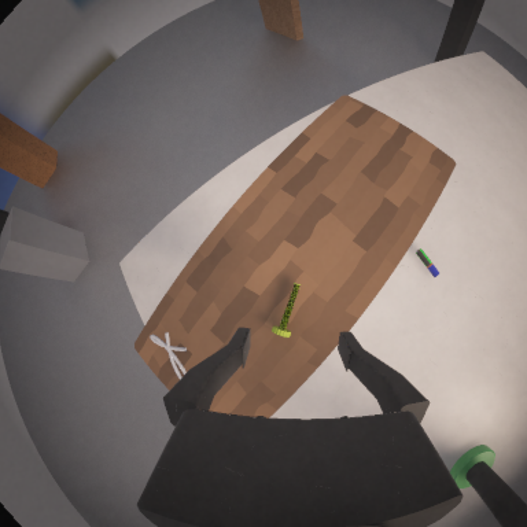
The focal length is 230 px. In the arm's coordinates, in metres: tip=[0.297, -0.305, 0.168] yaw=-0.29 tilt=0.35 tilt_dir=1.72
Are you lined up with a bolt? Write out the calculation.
Bolt: pixel (287, 313)
Spot straight below the gripper: (305, 325)
Error right in the picture: about -0.021 m
Error up in the picture: about 0.015 m
Picture right, in the arm's axes = (cos(yaw), sin(yaw)) = (cos(-0.29), sin(-0.29)) = (0.958, -0.286)
Picture up, in the arm's axes = (-sin(yaw), cos(yaw)) = (0.286, 0.958)
Move = error right * picture right + error up * picture up = -0.021 * (0.958, -0.286) + 0.015 * (0.286, 0.958) = (-0.016, 0.020) m
Goal = tip + move = (0.297, -0.305) + (-0.016, 0.020) = (0.281, -0.285) m
Length of the move = sqrt((-0.016)^2 + 0.020^2) = 0.026 m
Lined up (within 0.02 m)? 0.026 >= 0.02, so no
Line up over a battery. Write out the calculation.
Battery: pixel (427, 262)
Spot straight below the gripper: (305, 325)
Error right in the picture: about 0.163 m
Error up in the picture: about 0.084 m
Picture right, in the arm's axes = (cos(yaw), sin(yaw)) = (cos(-0.29), sin(-0.29)) = (0.958, -0.286)
Picture up, in the arm's axes = (-sin(yaw), cos(yaw)) = (0.286, 0.958)
Move = error right * picture right + error up * picture up = 0.163 * (0.958, -0.286) + 0.084 * (0.286, 0.958) = (0.180, 0.034) m
Goal = tip + move = (0.297, -0.305) + (0.180, 0.034) = (0.477, -0.271) m
Length of the move = sqrt(0.180^2 + 0.034^2) = 0.183 m
Lined up to begin with (within 0.02 m)? 0.183 >= 0.02, so no
